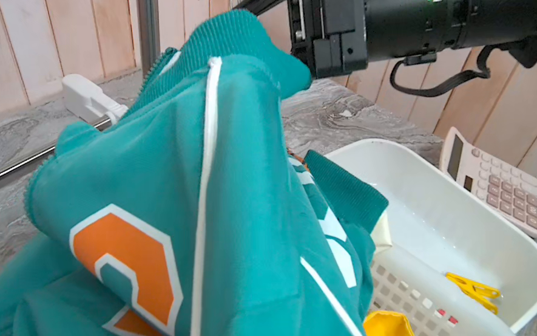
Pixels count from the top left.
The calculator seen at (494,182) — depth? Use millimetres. 571 millimetres
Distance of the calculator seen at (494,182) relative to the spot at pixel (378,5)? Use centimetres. 42.8 centimetres
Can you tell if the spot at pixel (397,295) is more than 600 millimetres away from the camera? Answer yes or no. No
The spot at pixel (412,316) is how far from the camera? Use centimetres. 34.2 centimetres
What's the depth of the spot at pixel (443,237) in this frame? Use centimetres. 50.6 centimetres
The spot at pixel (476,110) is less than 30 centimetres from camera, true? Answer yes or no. No
